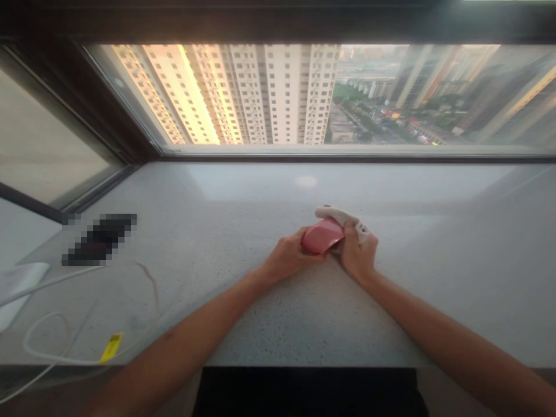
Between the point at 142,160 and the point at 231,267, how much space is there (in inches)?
27.12

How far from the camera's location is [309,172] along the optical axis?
661mm

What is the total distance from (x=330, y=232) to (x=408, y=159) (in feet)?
2.05

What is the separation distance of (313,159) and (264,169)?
0.686ft

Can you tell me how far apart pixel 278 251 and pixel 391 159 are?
2.202ft

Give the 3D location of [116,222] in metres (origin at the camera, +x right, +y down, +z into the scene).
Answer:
(-0.421, 0.049, 0.500)

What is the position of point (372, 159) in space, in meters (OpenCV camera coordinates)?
(0.379, -0.259, 0.686)

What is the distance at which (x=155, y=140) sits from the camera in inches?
28.07

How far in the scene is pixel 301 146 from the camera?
30.30 inches

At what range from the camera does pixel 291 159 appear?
744mm

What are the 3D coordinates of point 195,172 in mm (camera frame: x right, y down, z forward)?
(-311, -180, 696)

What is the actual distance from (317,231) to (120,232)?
20.37 inches

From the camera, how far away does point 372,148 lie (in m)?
0.74

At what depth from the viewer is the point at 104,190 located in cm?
61.1

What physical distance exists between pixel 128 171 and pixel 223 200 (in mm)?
440

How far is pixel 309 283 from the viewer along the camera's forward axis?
0.35m

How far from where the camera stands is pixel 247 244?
16.92 inches

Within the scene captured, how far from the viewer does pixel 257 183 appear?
624 mm
